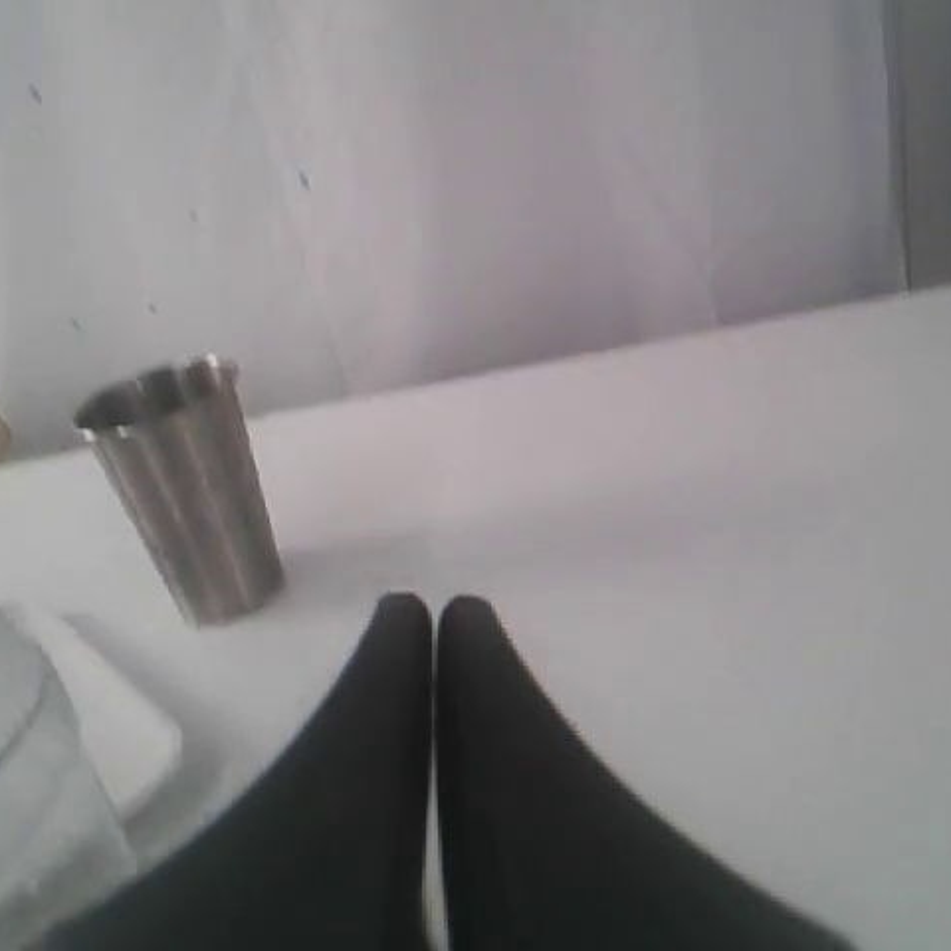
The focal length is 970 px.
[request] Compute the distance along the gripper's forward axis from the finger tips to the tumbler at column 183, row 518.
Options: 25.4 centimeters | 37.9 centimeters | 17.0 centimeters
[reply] 37.9 centimeters
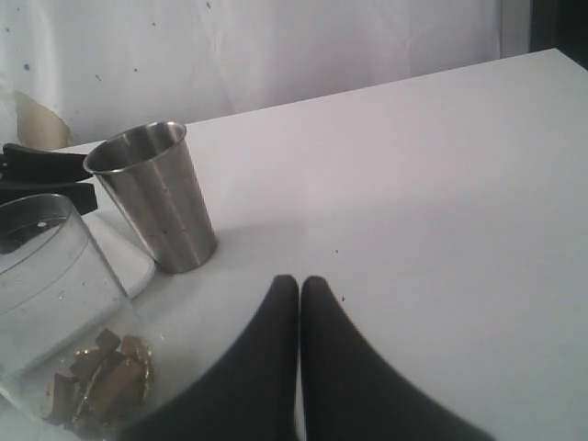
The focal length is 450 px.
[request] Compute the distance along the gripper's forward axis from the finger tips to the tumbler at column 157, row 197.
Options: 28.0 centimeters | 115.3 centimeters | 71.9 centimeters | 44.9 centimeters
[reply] 28.0 centimeters
